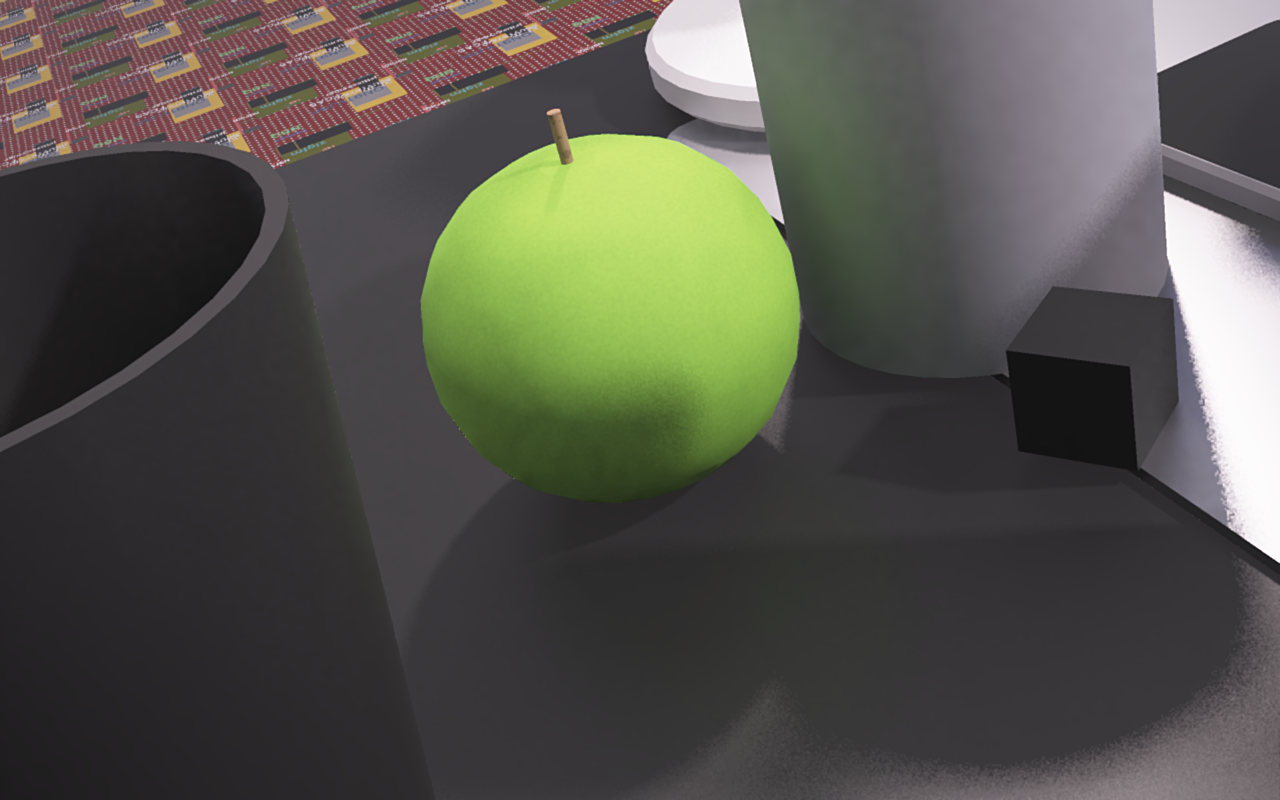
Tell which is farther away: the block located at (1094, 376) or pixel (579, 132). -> pixel (579, 132)
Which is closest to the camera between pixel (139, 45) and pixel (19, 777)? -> pixel (19, 777)
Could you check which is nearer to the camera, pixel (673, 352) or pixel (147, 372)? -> pixel (147, 372)
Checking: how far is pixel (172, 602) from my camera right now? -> about 179 millimetres
